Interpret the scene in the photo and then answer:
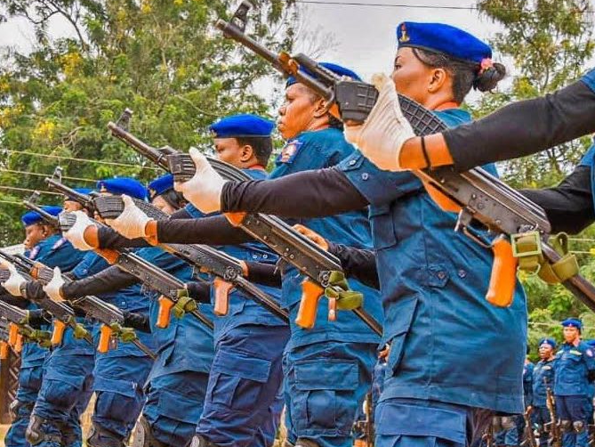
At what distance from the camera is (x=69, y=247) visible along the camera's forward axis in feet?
34.5

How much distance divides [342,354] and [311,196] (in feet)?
4.13

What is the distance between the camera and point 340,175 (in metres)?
4.56

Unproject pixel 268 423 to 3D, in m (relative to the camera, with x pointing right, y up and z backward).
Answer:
(-0.18, -1.22, -7.01)

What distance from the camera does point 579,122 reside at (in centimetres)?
337

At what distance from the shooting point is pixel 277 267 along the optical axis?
6.07 meters

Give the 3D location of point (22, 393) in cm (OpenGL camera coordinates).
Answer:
(-266, -164, -1107)

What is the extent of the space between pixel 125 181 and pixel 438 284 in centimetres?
553

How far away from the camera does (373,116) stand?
12.0ft

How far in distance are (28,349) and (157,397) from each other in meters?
4.50

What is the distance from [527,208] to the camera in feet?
12.0

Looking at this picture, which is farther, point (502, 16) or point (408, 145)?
point (502, 16)

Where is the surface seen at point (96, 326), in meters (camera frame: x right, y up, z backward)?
(-1.69, -0.86, -9.62)

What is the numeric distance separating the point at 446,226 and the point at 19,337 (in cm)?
764

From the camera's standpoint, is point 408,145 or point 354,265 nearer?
point 408,145

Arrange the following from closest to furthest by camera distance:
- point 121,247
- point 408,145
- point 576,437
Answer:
1. point 408,145
2. point 121,247
3. point 576,437

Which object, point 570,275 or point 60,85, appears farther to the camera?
point 60,85

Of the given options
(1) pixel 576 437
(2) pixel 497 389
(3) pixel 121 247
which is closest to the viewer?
(2) pixel 497 389

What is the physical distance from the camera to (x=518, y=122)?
135 inches

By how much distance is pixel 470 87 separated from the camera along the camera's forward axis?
16.2ft

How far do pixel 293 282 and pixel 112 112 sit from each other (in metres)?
28.4

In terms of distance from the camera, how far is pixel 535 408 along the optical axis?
23879mm

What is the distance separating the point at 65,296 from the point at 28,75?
31805 mm
